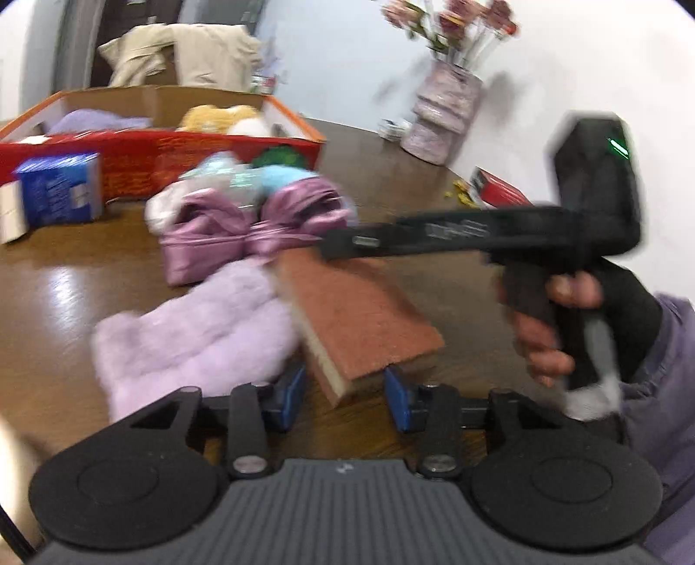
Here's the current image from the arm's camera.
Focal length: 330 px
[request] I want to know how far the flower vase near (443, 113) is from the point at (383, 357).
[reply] 64.8 cm
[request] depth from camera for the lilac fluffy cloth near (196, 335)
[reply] 12.8 cm
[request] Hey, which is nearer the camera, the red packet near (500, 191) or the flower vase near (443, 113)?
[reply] the red packet
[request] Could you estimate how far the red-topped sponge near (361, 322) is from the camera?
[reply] 15.9 cm
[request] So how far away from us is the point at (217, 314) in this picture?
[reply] 13.7 cm
